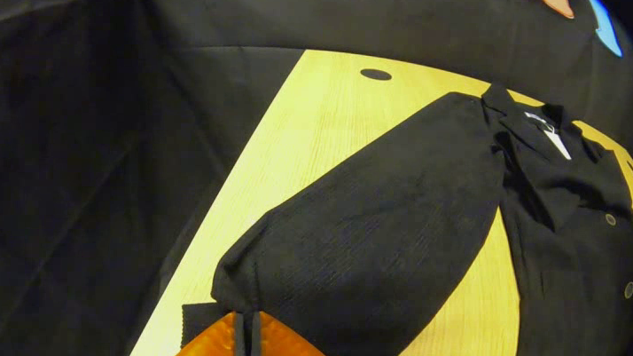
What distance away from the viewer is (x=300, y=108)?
0.386 metres

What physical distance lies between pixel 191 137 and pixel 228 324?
0.845 metres

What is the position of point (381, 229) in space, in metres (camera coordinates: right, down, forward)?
(0.056, 0.047, 0.227)

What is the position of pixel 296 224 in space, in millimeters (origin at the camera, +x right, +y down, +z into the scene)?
(-15, 42, 223)

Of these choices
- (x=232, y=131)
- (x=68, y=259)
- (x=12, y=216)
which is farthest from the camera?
(x=232, y=131)

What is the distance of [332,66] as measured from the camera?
1.786ft

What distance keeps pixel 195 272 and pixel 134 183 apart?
523 millimetres

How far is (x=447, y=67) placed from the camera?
2.228 ft

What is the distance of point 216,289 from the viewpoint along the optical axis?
171mm

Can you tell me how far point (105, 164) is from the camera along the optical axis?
18.48 inches

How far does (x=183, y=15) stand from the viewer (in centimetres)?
62.4

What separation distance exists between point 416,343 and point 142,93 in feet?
2.569

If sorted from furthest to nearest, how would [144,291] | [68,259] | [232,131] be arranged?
[232,131], [144,291], [68,259]

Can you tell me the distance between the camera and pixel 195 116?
0.858 meters

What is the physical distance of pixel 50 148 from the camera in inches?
12.54

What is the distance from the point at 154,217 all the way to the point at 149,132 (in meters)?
0.263

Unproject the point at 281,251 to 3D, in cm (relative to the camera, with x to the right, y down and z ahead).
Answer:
(-2.5, 6.3, 20.3)

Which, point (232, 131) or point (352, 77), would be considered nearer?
point (352, 77)

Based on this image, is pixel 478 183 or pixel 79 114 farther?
pixel 79 114

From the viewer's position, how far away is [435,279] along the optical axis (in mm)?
195

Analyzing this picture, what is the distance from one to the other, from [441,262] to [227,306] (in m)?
0.171

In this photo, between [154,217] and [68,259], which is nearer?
[68,259]

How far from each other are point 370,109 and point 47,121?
1.769 feet
